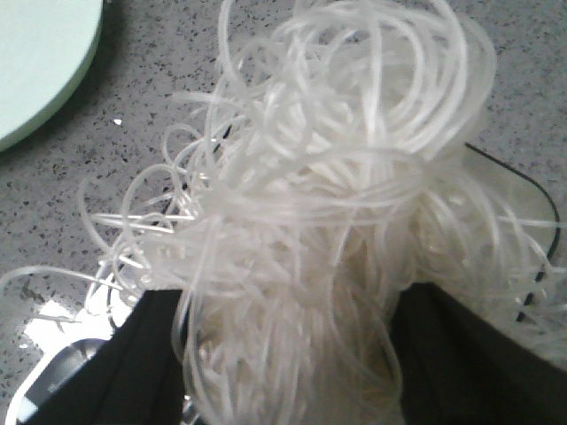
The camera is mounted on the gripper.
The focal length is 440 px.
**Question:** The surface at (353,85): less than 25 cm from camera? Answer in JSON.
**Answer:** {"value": true}

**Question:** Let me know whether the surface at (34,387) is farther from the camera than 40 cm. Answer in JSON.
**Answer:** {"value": false}

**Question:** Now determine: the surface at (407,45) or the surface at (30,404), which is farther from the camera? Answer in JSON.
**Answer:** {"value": "surface at (30,404)"}

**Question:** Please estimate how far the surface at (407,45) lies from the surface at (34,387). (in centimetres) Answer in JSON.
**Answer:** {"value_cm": 17.4}

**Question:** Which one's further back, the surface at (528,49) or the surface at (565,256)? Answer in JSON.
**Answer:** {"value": "surface at (528,49)"}

